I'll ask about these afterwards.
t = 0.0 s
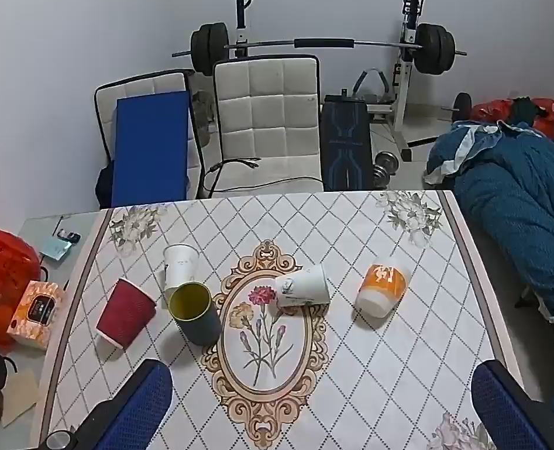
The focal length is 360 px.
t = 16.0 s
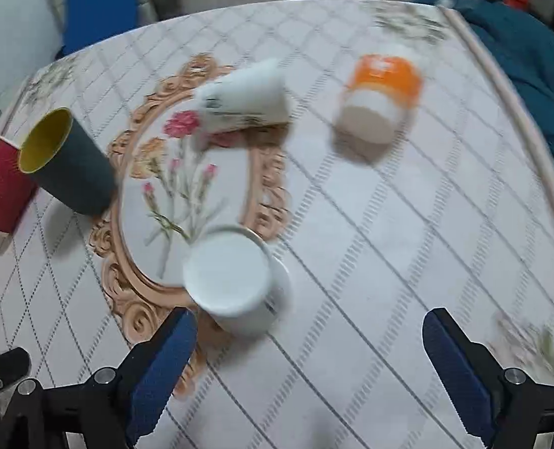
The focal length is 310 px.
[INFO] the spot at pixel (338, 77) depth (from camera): 0.34 meters
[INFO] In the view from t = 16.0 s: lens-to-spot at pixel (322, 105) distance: 0.32 meters
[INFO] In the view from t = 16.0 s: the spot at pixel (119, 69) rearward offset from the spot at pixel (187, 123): 0.06 meters
